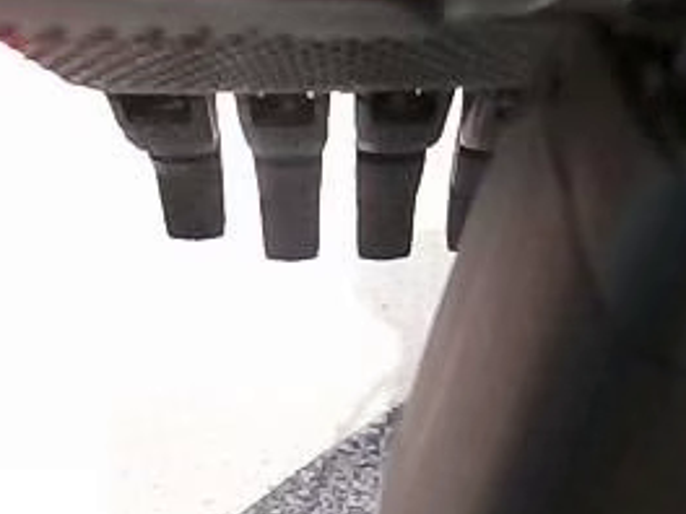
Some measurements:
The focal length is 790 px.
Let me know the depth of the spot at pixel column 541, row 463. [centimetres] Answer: 7 centimetres
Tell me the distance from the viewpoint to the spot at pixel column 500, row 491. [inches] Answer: 3 inches
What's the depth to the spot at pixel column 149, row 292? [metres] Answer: 0.56 metres
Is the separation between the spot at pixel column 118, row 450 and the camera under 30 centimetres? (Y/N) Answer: N
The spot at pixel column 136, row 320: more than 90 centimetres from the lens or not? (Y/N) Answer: N
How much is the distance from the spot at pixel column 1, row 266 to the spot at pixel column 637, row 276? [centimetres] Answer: 57 centimetres
